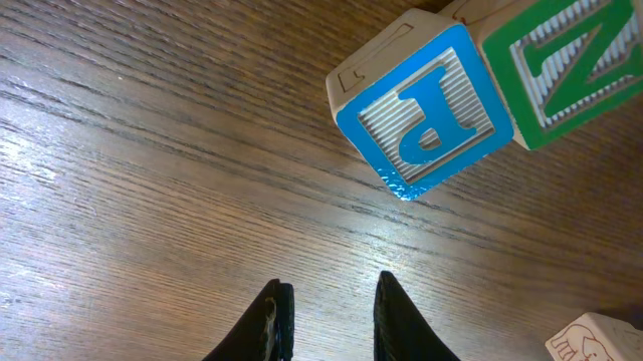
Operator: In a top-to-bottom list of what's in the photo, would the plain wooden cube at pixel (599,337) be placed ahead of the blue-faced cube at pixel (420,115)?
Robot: no
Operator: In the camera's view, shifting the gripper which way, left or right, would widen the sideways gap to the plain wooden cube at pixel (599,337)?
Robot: left
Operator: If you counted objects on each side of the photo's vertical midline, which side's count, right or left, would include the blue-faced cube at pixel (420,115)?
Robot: right
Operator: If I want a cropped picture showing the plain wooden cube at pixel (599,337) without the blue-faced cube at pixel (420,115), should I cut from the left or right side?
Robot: left
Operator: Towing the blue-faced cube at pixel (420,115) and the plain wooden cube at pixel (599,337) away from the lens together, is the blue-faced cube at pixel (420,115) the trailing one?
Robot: yes
